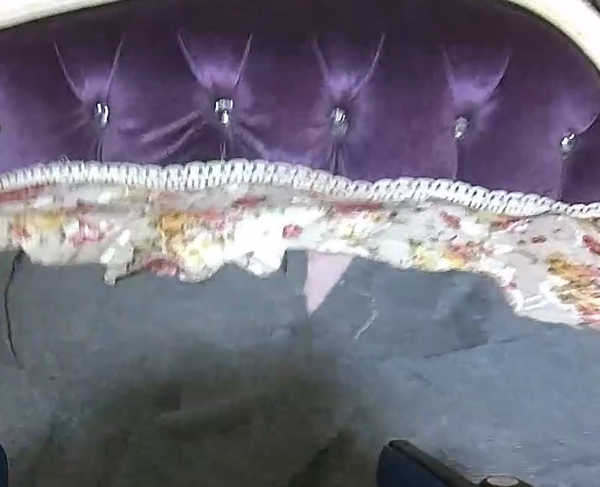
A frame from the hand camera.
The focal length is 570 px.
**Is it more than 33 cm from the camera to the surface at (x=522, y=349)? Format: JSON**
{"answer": false}

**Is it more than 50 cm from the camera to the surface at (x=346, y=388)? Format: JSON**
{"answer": false}

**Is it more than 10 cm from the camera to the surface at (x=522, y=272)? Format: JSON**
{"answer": true}

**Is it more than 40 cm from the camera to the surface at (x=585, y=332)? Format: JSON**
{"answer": false}

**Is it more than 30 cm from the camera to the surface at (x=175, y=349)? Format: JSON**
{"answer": false}

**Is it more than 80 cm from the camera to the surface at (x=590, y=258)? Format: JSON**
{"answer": false}

